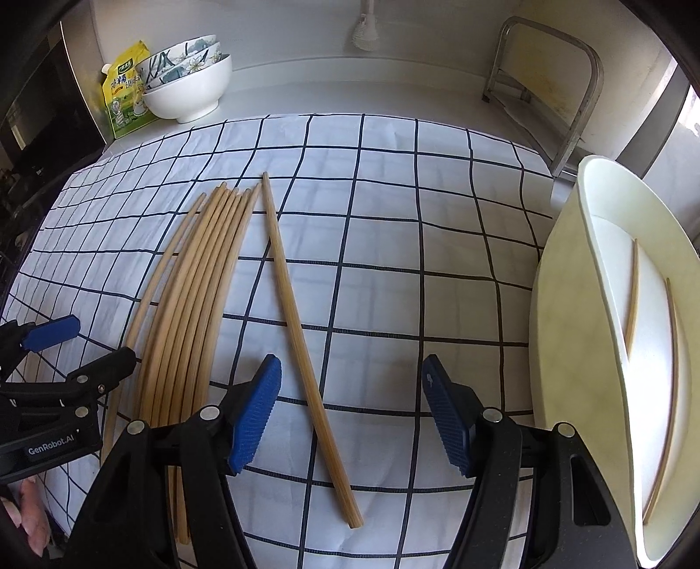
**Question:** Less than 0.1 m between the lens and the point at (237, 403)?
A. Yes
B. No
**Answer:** A. Yes

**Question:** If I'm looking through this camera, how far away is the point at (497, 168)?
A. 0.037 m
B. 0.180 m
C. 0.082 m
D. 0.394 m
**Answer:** B. 0.180 m

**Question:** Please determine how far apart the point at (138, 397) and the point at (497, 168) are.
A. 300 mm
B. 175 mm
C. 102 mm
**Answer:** A. 300 mm

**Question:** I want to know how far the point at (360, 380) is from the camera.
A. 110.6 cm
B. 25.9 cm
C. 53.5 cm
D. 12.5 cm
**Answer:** D. 12.5 cm

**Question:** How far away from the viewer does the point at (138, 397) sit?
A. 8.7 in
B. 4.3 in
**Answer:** B. 4.3 in

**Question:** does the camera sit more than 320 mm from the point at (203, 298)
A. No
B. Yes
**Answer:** A. No

